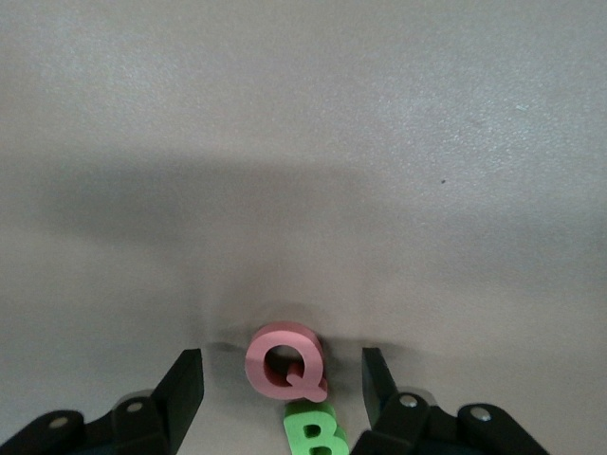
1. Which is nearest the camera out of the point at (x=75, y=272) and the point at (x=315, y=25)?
The point at (x=315, y=25)
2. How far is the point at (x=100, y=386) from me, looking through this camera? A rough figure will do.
7 inches
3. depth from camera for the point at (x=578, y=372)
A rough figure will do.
6 inches
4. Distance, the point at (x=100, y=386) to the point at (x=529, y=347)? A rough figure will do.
8 inches
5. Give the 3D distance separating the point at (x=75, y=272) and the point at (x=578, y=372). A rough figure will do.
9 inches
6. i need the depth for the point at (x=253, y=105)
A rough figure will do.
6 inches
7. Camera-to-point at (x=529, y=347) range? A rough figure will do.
6 inches
